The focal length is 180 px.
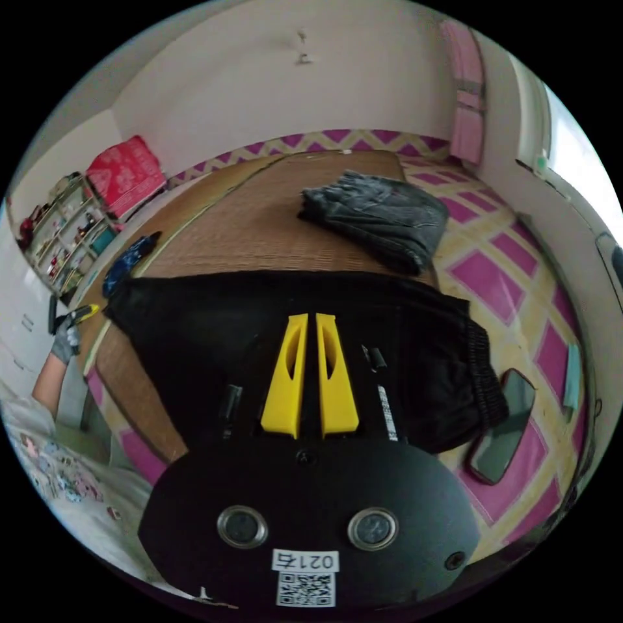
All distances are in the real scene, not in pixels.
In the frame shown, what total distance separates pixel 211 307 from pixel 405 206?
1.757 feet

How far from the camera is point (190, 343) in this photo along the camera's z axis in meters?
0.332

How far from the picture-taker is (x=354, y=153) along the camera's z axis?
3.440 ft

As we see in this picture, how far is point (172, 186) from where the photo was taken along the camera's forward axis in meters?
1.746

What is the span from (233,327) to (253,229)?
36.2 cm

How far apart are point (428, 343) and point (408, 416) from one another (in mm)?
113

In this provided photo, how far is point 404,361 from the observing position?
24.2 cm

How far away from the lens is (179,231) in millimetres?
691

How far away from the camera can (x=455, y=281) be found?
0.329 m

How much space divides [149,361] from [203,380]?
0.600 ft

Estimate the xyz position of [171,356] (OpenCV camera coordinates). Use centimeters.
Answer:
(-29.6, 9.3, 31.6)

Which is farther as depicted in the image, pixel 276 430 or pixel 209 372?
pixel 209 372

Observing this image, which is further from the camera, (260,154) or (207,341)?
(260,154)

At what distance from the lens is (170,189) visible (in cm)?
176.2

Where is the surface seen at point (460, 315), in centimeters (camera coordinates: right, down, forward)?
(24.8, 0.4, 24.9)

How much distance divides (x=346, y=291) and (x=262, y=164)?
146.8 centimetres

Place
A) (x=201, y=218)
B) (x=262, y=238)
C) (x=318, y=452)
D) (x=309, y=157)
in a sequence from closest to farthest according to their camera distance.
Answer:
(x=318, y=452) < (x=262, y=238) < (x=201, y=218) < (x=309, y=157)

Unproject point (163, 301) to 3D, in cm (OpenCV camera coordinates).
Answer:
(-42.3, -3.1, 42.8)

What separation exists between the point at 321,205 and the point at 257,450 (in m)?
0.496

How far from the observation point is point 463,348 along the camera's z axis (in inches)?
8.90

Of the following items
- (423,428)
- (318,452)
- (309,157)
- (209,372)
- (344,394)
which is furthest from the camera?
(309,157)

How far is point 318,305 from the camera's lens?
327 millimetres

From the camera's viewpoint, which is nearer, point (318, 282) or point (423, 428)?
point (423, 428)
